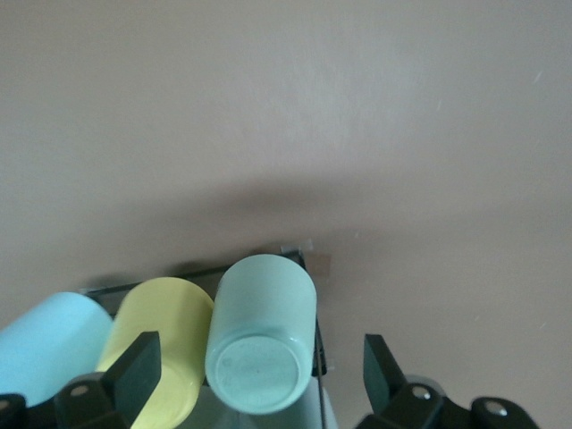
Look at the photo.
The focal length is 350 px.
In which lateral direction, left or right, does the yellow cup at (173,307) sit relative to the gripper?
Should be left.

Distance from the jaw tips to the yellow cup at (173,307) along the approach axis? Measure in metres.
0.070 m or so.

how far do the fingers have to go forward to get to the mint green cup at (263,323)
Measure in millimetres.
Around 24 mm to go.

